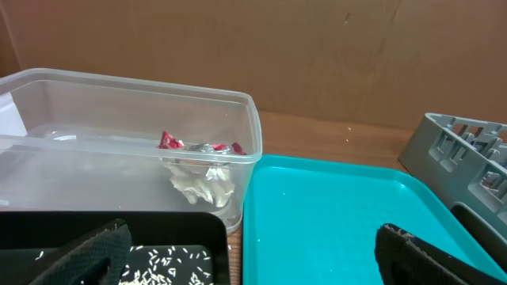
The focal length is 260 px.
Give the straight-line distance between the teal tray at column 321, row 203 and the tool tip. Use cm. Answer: about 29.3 cm
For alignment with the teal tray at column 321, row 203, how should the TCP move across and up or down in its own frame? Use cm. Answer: 9.6 cm right and 16.6 cm down
